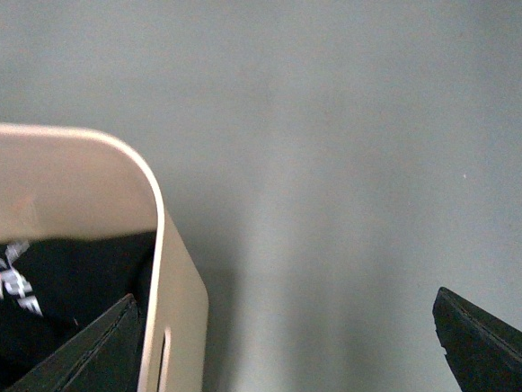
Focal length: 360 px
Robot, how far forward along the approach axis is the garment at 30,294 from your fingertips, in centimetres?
16.9 centimetres.
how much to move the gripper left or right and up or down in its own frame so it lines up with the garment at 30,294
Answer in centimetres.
20.8 centimetres left, 15.0 centimetres down.
